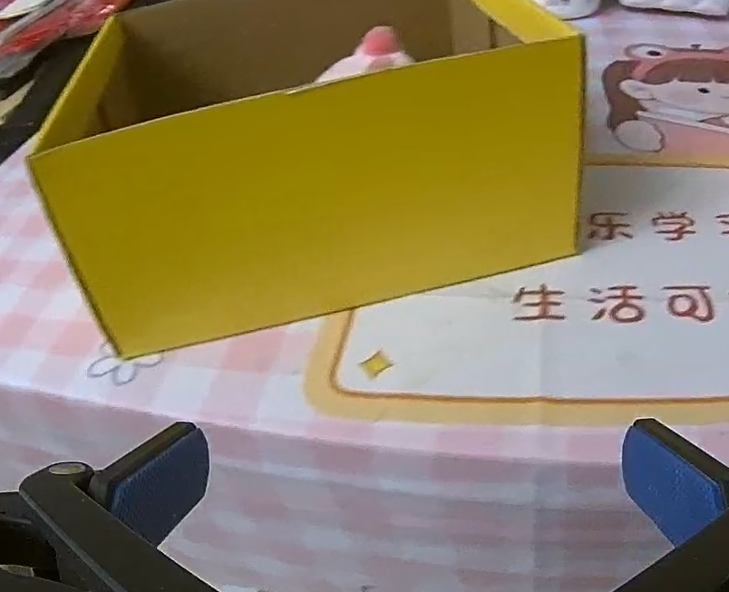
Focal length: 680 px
1. the depth at the pink table mat seen at x=687, y=354 (meters)? Reply in plain English.
From the lens, the pink table mat seen at x=687, y=354 is about 0.270 metres away.
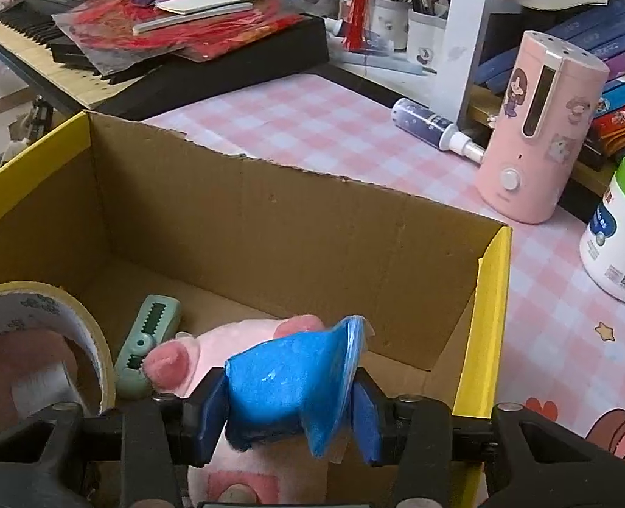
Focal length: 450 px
2. the depth at the blue packet seen at x=295, y=384 (meters)? Reply in plain English.
From the lens, the blue packet seen at x=295, y=384 is about 0.118 metres away.
